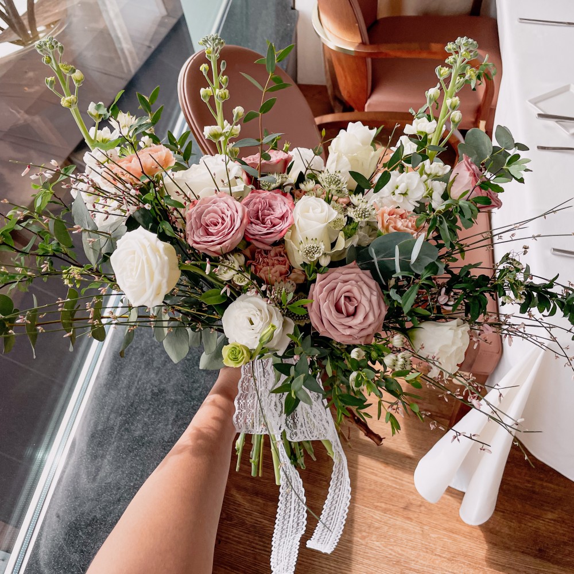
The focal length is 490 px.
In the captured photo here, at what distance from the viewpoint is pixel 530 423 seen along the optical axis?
106 centimetres

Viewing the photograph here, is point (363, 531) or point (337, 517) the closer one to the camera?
point (337, 517)

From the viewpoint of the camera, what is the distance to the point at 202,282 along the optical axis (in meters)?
0.72

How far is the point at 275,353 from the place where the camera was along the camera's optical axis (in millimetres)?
675

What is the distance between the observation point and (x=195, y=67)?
117 cm

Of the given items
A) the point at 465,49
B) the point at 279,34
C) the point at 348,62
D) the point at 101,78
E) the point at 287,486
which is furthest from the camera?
the point at 279,34

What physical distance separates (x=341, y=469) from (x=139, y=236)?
684 mm

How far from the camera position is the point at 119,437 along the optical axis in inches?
46.7

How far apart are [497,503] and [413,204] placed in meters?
1.15

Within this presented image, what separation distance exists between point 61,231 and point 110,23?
1.38 metres

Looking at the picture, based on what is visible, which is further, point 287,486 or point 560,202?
point 560,202

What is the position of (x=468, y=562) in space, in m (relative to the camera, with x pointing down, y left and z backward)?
(0.74, -0.49, -1.30)

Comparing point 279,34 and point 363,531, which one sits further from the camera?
point 279,34

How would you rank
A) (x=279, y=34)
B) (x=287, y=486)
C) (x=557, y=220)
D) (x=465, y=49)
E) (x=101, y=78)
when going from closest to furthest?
(x=465, y=49) → (x=287, y=486) → (x=557, y=220) → (x=101, y=78) → (x=279, y=34)

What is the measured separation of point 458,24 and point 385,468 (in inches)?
80.4

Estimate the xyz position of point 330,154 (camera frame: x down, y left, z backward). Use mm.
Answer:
(-184, -61, -678)

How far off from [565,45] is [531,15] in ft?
0.67

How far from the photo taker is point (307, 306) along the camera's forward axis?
62cm

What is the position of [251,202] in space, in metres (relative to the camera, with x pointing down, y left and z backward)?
(-0.11, 0.05, -0.62)

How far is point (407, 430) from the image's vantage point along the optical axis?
1.52 meters

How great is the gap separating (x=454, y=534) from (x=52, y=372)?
115cm

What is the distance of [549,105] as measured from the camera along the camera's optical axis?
1432 millimetres

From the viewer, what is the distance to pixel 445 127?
27.1 inches
